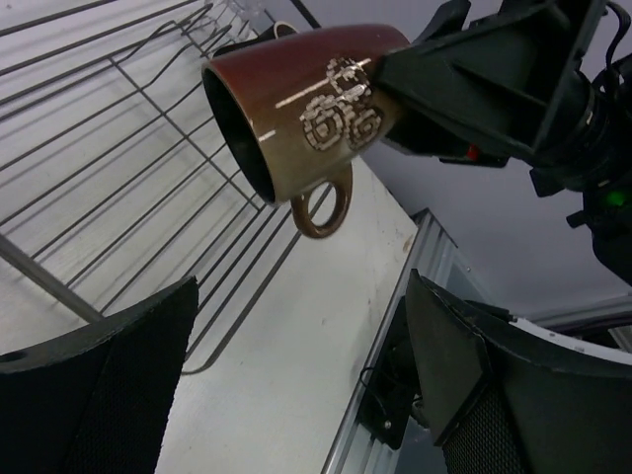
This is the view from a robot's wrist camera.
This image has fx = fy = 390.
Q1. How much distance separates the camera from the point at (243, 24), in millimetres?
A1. 540mm

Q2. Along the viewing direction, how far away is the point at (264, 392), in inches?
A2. 14.8in

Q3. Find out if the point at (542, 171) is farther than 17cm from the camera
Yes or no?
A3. Yes

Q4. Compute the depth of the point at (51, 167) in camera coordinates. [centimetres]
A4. 31.7cm

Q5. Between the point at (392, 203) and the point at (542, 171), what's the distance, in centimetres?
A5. 39.0cm

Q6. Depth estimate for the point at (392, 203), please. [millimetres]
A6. 641mm

